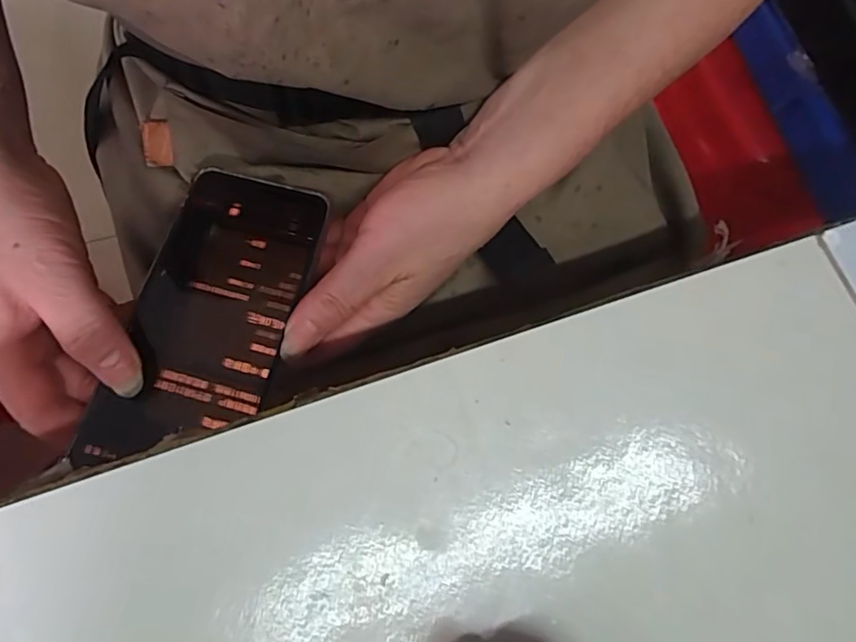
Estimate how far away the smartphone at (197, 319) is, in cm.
26.3
